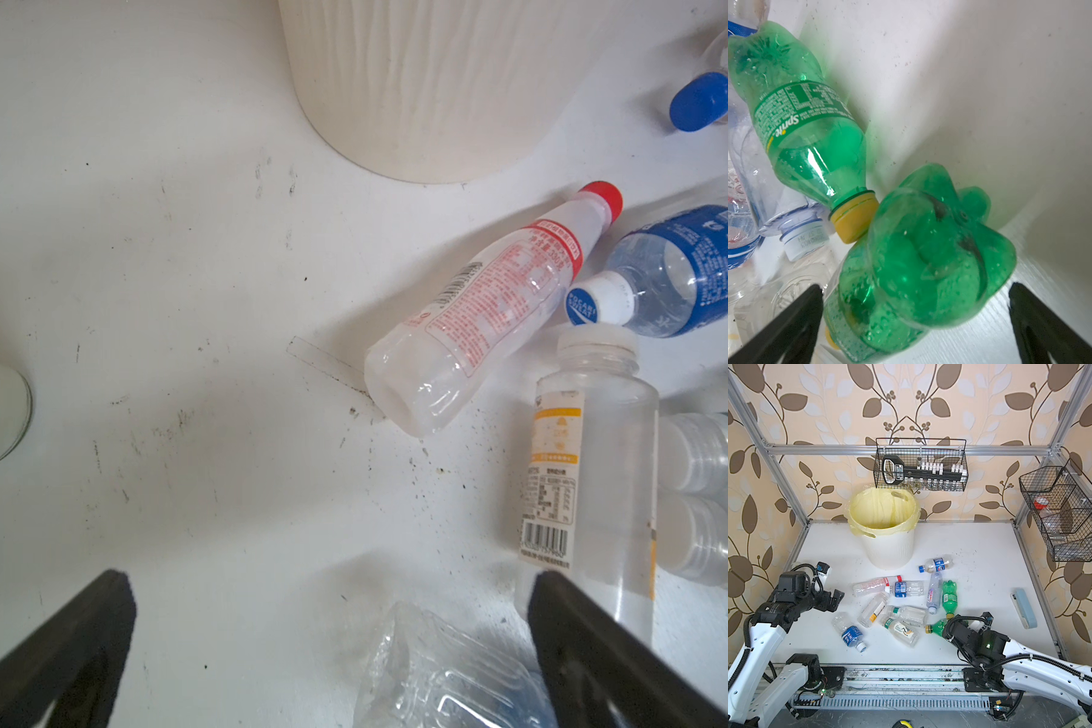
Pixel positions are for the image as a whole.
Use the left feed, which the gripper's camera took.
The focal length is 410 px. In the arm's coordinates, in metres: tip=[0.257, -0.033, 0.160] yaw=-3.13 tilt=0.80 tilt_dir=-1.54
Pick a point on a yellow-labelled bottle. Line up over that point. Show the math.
Yellow-labelled bottle: pixel (589, 479)
Going straight down, the gripper lands at: (334, 549)
Offset right in the image: about 0.123 m
Offset up in the image: about 0.032 m
Image right, in the arm's axes = (cos(yaw), sin(yaw)) = (cos(-3.13), sin(-3.13)) = (-1.000, -0.012)
Image up, in the arm's axes = (-sin(yaw), cos(yaw)) = (0.012, -1.000)
Move = offset right * image right + offset up * image up = 0.123 * (-1.000, -0.012) + 0.032 * (0.012, -1.000) = (-0.123, -0.033) m
Target = tip + move = (0.257, -0.033) + (-0.123, -0.033) = (0.134, -0.066) m
Length of the move = sqrt((-0.123)^2 + (-0.033)^2) = 0.127 m
Lined up to begin with (within 0.02 m)? 0.127 >= 0.02, so no
